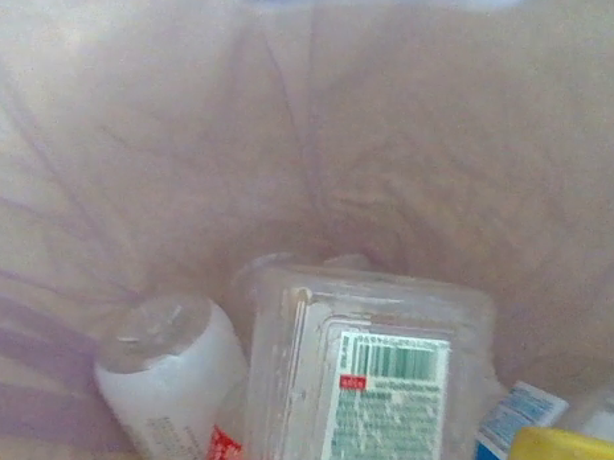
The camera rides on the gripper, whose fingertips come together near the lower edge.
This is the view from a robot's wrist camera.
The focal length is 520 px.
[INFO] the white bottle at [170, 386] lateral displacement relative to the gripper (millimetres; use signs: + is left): 34
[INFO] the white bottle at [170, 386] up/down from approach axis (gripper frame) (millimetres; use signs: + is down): 71
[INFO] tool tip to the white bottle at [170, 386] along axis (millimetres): 108
